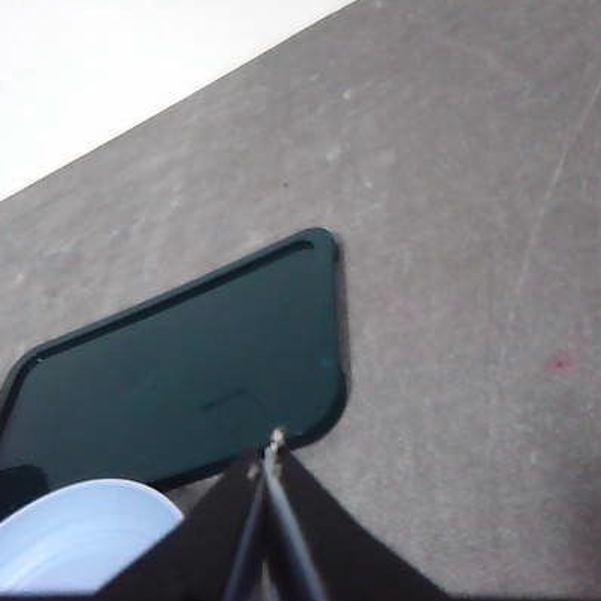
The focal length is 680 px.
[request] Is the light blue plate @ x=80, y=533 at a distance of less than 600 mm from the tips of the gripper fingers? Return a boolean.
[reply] True
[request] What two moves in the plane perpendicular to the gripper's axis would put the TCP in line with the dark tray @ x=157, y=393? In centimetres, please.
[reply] To line the gripper up with the dark tray @ x=157, y=393 in its own frame, it should move 6.4 cm to the left and 10.7 cm down.
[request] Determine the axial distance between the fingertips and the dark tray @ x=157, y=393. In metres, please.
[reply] 0.256 m forward.
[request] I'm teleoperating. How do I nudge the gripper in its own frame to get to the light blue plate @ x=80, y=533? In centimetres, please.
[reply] You'd move 9.5 cm to the left, 15.1 cm down and 18.4 cm forward.
